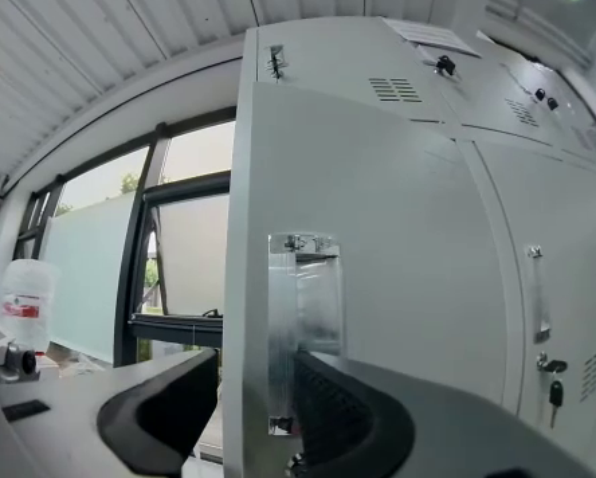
By my estimate, pixel (177, 177) is 1.24 meters from the camera.
Looking at pixel (141, 151) and pixel (106, 356), the camera sits closer to pixel (106, 356).
The real-world distance between pixel (219, 153) and pixel (169, 200) is approximately 0.47 meters.
Measured from the camera, pixel (219, 153) is 1.27 meters away.
From where the picture was taken, pixel (238, 301) is about 0.17 meters away.
Pixel (169, 200) lies at roughly 1.12 meters from the camera.
Taking depth into account, pixel (106, 356) and pixel (141, 151) are 1.64 meters apart.
